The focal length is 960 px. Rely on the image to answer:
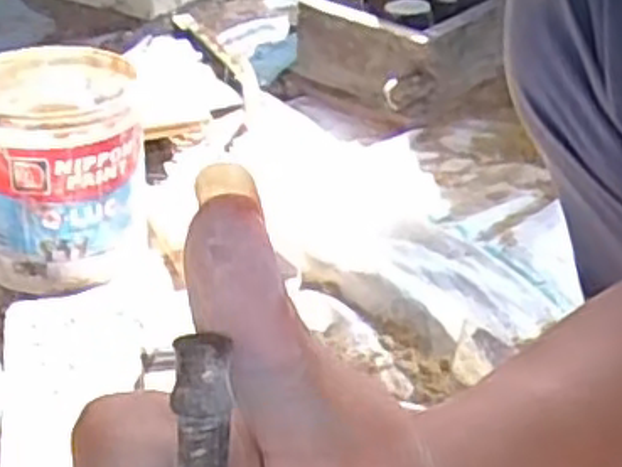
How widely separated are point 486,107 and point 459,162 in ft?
0.705

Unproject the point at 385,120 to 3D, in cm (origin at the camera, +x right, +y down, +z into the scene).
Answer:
(9.3, -14.3, 123.7)

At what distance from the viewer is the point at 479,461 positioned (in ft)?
0.898

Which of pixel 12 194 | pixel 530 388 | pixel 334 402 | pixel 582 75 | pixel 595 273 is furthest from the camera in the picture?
pixel 12 194

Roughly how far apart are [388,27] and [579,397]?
997mm

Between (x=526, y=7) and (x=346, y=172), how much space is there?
663mm

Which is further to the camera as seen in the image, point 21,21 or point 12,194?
point 21,21

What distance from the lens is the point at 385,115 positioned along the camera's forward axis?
123.7 centimetres

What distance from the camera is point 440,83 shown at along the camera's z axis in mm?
1305

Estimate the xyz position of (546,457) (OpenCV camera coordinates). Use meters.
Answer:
(0.068, 0.066, 0.291)

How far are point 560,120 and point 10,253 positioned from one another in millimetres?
558

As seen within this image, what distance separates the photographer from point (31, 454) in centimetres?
68.8

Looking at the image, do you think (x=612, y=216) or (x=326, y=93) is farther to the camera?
(x=326, y=93)

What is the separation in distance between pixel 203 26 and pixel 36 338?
798 mm

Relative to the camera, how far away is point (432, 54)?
4.086 ft

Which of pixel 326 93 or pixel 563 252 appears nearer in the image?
pixel 563 252

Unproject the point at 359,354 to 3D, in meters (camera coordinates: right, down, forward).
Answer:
(0.043, 0.108, 0.866)

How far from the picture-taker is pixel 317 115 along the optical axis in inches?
49.69

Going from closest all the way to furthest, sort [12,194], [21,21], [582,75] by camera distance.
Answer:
[582,75] < [12,194] < [21,21]

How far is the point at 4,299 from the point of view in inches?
35.64

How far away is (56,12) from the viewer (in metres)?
1.426

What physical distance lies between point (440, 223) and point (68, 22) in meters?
0.695

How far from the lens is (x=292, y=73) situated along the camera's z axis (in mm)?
1310
